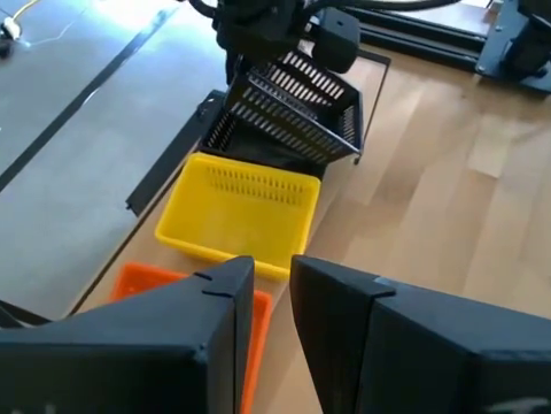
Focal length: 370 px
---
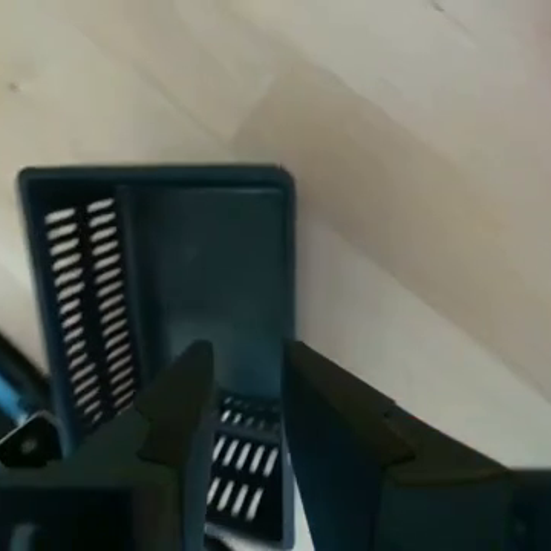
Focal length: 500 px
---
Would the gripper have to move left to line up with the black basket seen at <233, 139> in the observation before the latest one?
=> yep
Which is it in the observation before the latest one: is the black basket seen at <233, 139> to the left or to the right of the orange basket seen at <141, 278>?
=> right
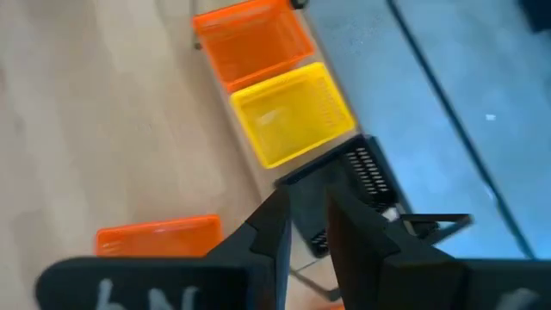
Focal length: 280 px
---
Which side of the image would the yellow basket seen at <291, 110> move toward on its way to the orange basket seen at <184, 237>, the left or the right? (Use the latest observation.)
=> left
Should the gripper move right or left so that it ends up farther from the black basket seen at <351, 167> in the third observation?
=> left
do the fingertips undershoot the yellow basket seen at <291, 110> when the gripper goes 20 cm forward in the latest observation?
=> yep
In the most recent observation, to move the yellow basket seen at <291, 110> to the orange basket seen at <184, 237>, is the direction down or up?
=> down
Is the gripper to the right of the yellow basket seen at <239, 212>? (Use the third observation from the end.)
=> yep
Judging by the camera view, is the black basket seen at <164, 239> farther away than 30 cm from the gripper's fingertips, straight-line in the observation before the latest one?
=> nope
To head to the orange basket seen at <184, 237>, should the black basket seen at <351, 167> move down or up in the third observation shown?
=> down
